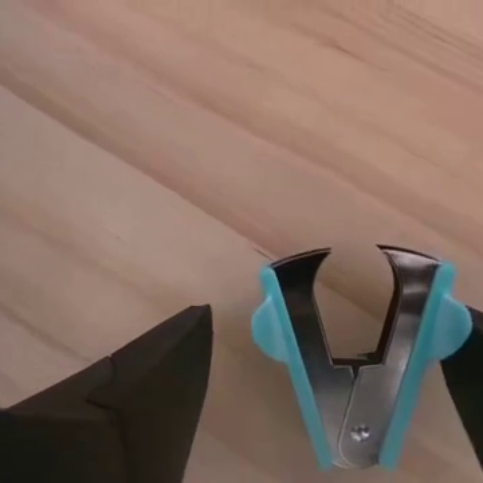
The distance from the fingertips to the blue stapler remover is 0.02 m.
